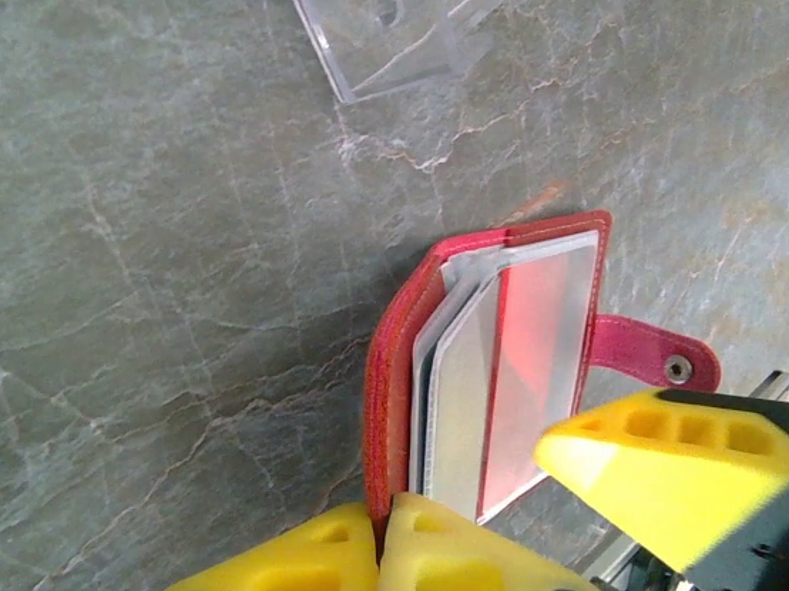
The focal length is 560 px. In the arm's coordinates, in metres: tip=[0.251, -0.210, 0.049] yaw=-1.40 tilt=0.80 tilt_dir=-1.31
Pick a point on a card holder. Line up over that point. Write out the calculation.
Card holder: pixel (635, 348)
Spot straight below the gripper: (256, 437)
Gap right in the picture ≈ 0.133 m
Gap up in the picture ≈ -0.016 m (measured parallel to the ground, though from here the point appears above the landing spot)
Picture right, in the arm's axes = (cos(yaw), sin(yaw)) = (cos(-1.40), sin(-1.40)) = (0.170, -0.985)
Picture up, in the arm's axes = (-sin(yaw), cos(yaw)) = (0.985, 0.170)
Move = gap right · picture right + gap up · picture up = 0.133 · (0.170, -0.985) + (-0.016) · (0.985, 0.170) = (0.007, -0.134) m
Goal = tip + move = (0.251, -0.210) + (0.007, -0.134) = (0.258, -0.344) m
Distance to move = √(0.007² + (-0.134)²) = 0.134 m
Lined up before the move (within 0.02 m)? 0.134 ≥ 0.02, so no
